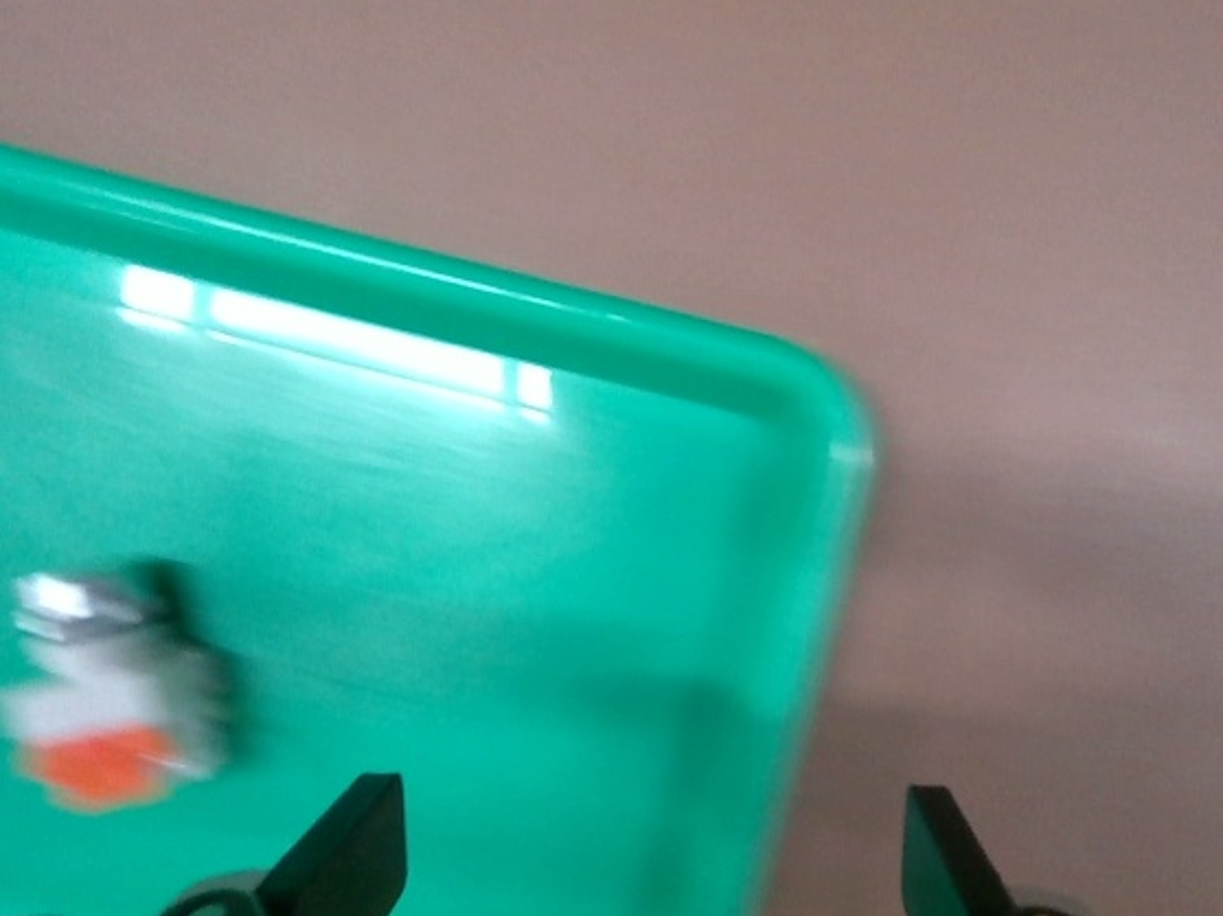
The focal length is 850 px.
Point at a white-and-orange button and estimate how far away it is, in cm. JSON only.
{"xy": [110, 689], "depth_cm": 22.3}
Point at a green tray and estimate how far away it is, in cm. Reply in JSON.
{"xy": [656, 349], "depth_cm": 22.0}
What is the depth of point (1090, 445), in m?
0.244
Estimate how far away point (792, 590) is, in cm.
22.6
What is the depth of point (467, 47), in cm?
23.1
